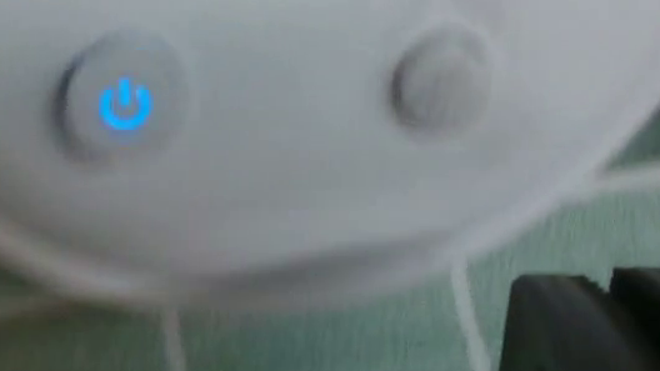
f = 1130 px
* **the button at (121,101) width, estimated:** 1.6 centimeters
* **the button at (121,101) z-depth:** 14.2 centimeters
